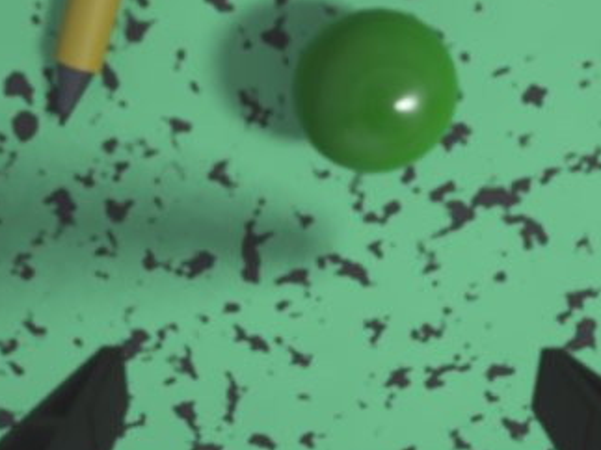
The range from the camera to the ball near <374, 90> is 4.3in.
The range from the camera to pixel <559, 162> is 6.2in.
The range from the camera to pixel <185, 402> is 7.3in.
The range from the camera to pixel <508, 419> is 7.7in.
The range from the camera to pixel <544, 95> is 5.9in.
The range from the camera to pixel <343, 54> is 4.3in.
